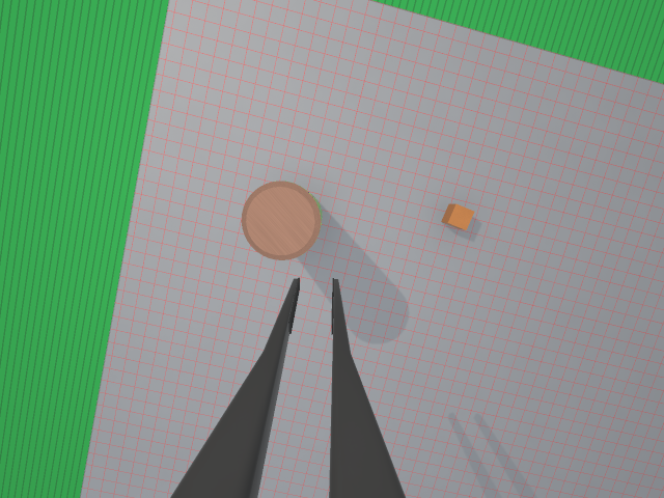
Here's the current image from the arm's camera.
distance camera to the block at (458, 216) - 0.34 m
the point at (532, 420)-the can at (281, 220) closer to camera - the can at (281, 220)
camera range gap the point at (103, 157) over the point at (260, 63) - 0.86 m
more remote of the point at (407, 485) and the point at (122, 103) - the point at (122, 103)
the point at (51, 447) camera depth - 1.33 m
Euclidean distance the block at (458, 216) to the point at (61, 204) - 1.39 m
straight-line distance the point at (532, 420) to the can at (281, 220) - 0.38 m
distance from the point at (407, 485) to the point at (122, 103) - 1.36 m
